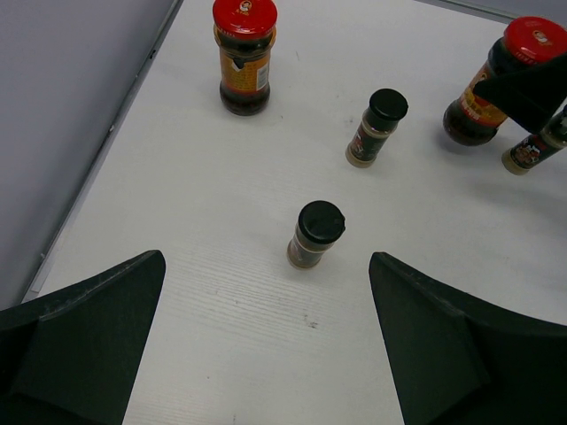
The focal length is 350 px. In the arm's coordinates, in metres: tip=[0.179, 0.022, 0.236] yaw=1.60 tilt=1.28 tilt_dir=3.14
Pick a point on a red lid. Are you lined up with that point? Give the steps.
Red lid: pixel (249, 19)
Where the gripper would land if lowered vertically: (253, 318)
Error right in the image ≈ -0.016 m
Error up in the image ≈ 0.274 m
Image right, in the arm's axes = (cos(yaw), sin(yaw)) = (cos(1.60), sin(1.60)) = (-0.029, 1.000)
Image up, in the arm's axes = (-sin(yaw), cos(yaw)) = (-1.000, -0.029)
Move = error right · image right + error up · image up = -0.016 · (-0.029, 1.000) + 0.274 · (-1.000, -0.029) = (-0.274, -0.024) m
Target = tip + move = (0.179, 0.022) + (-0.274, -0.024) = (-0.095, -0.002) m
Length of the move = √((-0.274)² + (-0.024)²) = 0.275 m
Lined up (within 0.02 m)? 0.275 ≥ 0.02, so no
